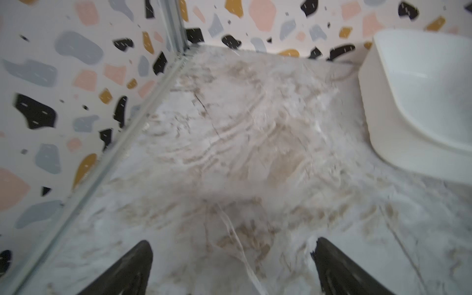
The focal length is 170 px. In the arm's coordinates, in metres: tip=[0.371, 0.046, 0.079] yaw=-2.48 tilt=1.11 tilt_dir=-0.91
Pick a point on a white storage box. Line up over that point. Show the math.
White storage box: pixel (415, 72)
Spot straight below the gripper: (233, 262)
Offset right in the image ≈ 0.321 m
Offset up in the image ≈ 0.264 m
Image right, in the arm's axes = (cos(yaw), sin(yaw)) = (cos(-2.48), sin(-2.48)) = (-0.789, -0.614)
Image up, in the arm's axes = (-sin(yaw), cos(yaw)) = (0.614, -0.789)
Move = offset right * image right + offset up * image up = 0.321 * (-0.789, -0.614) + 0.264 * (0.614, -0.789) = (-0.091, -0.405) m
New position = tip + move = (0.371, 0.046) + (-0.091, -0.405) = (0.280, -0.359) m
Length of the move = sqrt((-0.091)^2 + (-0.405)^2) = 0.415 m
Already lined up (within 0.02 m)? 0.415 >= 0.02, so no
